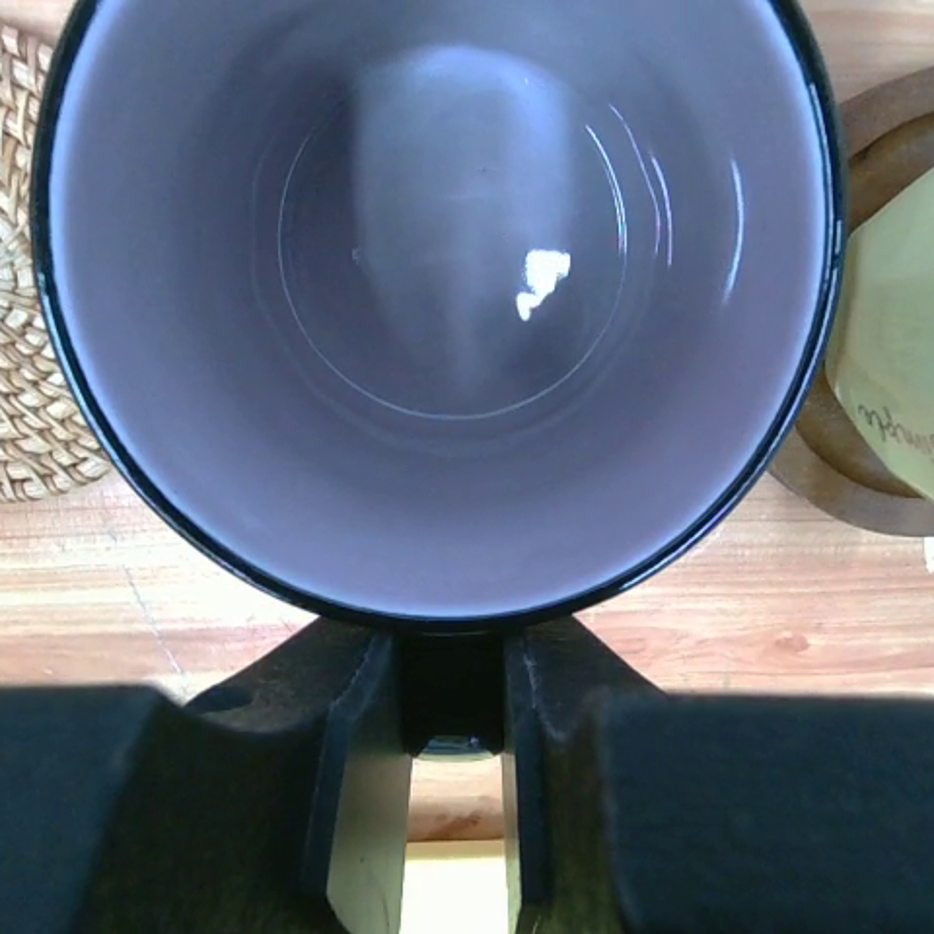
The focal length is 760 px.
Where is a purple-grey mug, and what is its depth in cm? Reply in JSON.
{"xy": [436, 296], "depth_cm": 13.9}
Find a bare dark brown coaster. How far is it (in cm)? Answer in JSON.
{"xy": [925, 115], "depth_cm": 16.3}
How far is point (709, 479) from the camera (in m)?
0.091
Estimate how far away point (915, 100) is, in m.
0.161
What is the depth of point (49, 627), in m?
0.196
